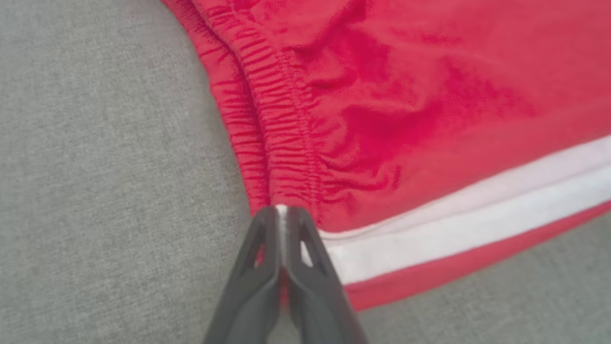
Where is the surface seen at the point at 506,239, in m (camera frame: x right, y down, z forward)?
(0.067, 0.023, 0.131)

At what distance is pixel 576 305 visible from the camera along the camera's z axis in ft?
0.434

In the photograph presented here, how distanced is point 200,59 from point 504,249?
13.5cm

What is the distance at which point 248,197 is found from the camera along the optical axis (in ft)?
0.409

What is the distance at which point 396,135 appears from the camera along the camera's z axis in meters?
0.141

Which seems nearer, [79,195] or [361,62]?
[79,195]

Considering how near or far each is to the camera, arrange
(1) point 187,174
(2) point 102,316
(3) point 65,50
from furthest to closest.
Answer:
(3) point 65,50 → (1) point 187,174 → (2) point 102,316

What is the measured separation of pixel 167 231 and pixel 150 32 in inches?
3.59

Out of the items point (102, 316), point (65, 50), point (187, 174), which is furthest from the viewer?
point (65, 50)

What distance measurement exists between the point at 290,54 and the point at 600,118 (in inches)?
4.95

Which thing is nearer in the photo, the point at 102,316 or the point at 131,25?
the point at 102,316

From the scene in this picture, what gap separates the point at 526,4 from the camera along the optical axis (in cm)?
17.9

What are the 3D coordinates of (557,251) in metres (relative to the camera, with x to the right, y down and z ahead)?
(0.089, 0.028, 0.137)

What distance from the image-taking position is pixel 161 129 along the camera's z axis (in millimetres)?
139

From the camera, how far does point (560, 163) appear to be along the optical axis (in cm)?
14.3

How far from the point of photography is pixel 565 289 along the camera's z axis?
13.4cm

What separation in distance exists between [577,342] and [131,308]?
0.144 meters

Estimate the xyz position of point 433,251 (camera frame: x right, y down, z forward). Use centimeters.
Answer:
(4.1, 2.6, 12.5)

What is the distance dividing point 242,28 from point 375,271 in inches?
3.90

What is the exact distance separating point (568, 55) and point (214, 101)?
0.153 m

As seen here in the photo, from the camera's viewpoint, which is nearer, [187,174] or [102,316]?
[102,316]

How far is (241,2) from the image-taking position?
152 millimetres

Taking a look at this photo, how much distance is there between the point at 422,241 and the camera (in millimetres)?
125
